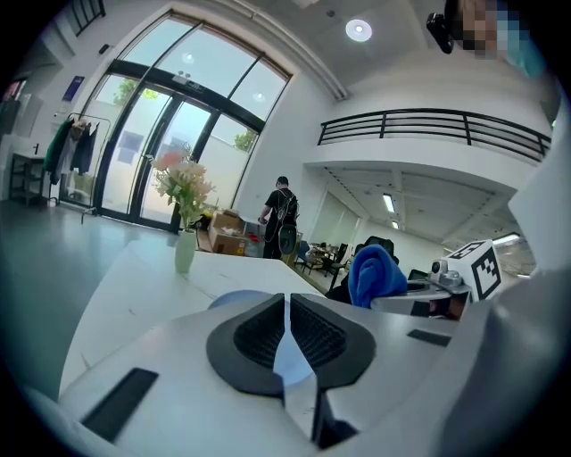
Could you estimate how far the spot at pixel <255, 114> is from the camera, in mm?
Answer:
Looks like 2332 millimetres.
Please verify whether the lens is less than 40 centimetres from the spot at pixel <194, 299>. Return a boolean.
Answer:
true
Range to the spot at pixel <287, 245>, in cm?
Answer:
Roughly 207.1 centimetres from the viewpoint.
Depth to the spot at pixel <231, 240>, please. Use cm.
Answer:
Roughly 181.7 centimetres.
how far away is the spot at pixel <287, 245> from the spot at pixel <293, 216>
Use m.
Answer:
Around 0.466 metres, point to point.
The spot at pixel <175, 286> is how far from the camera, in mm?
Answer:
Estimated at 269 millimetres.
